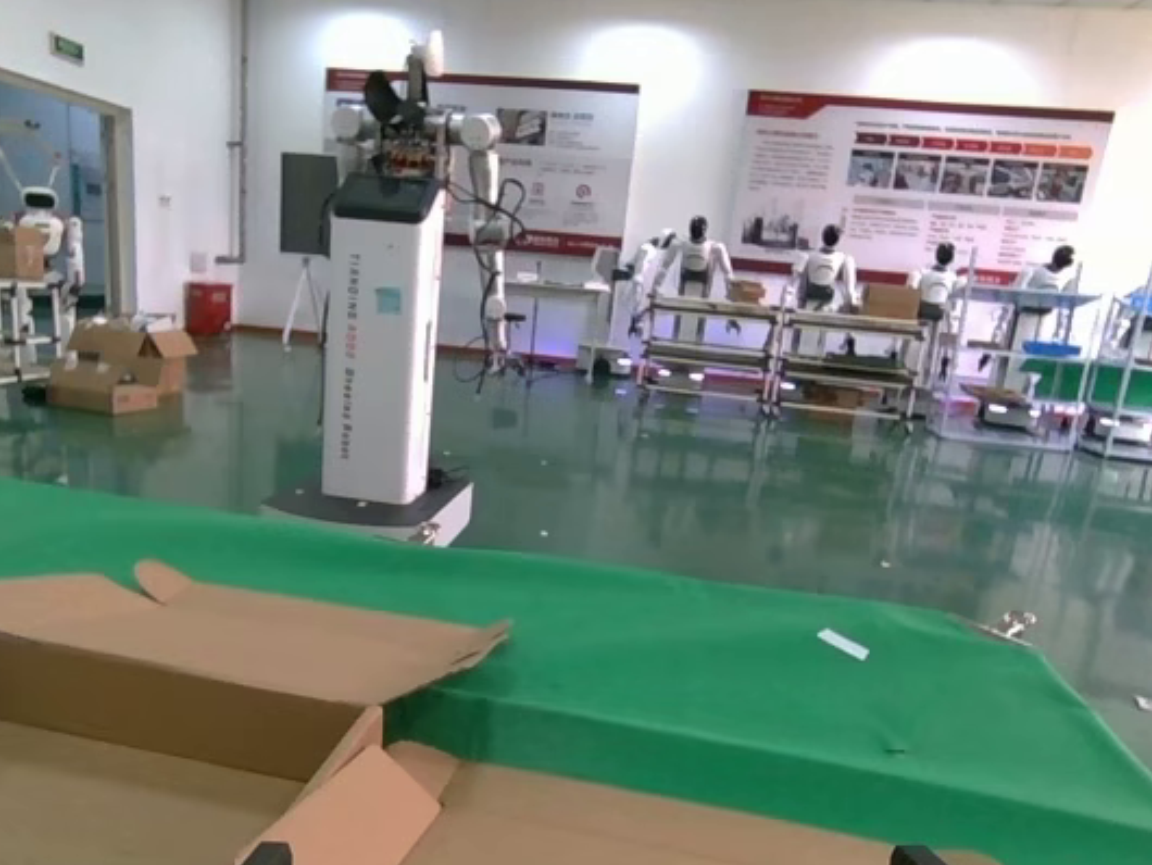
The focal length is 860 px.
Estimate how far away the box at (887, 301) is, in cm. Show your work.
Actual size ≈ 34.0 cm
Opposite edges: (864, 299), (918, 304)
Size in the image = √((918 - 864)² + (304 - 299)²) = 54 px
Distance = focal length · actual size / size in the image = 860 · 34.0 / 54 = 541.5 cm
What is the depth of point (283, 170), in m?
6.577
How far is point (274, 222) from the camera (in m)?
6.879
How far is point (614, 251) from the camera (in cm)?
636.2
